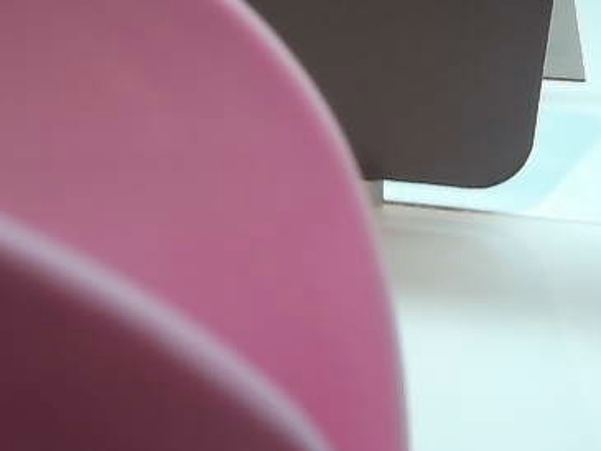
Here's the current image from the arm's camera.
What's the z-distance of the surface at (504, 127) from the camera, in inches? About 16.9 in from the camera.
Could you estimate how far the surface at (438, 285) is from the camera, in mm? That's 407 mm.
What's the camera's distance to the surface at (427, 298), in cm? Estimated at 39.7 cm.
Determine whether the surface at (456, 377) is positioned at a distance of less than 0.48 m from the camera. yes
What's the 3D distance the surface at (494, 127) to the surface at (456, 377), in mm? approx 161 mm
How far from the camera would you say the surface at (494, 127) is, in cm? Somewhere near 43.1 cm.
